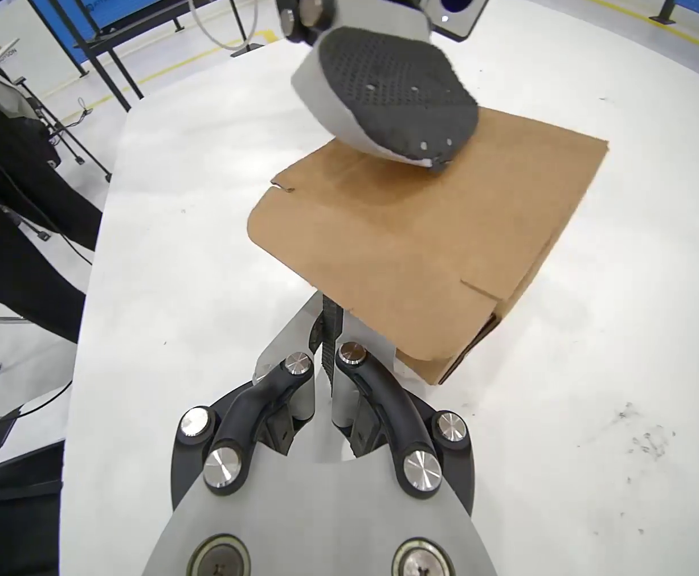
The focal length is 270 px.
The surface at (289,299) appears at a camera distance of 6.6 inches.
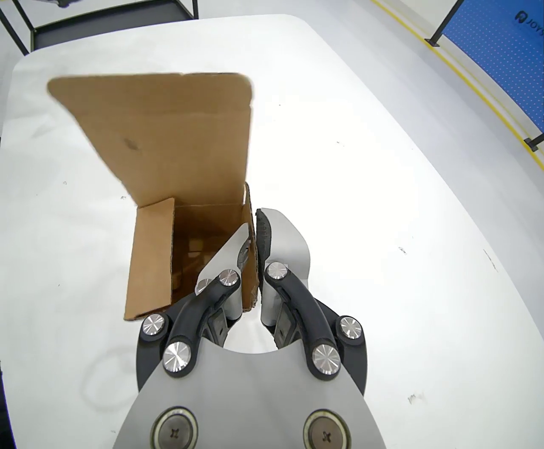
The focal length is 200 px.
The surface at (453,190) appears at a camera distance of 45.7 inches.
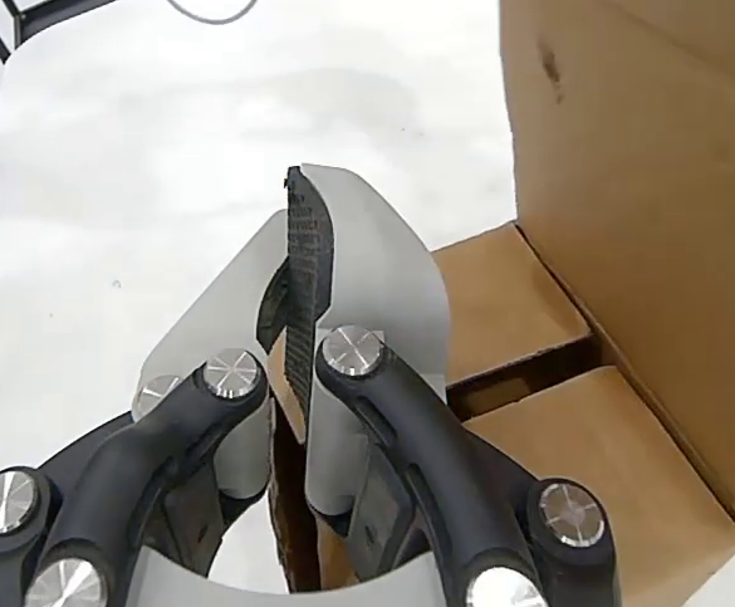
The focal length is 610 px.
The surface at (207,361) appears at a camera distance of 3.5 inches.
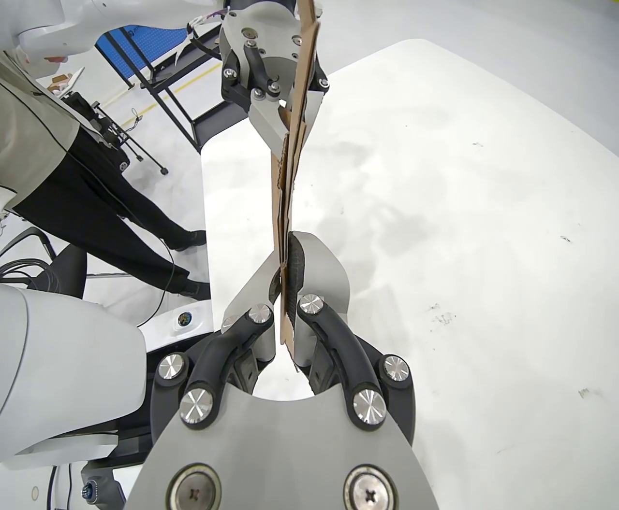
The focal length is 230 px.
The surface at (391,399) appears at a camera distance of 2.6 inches.
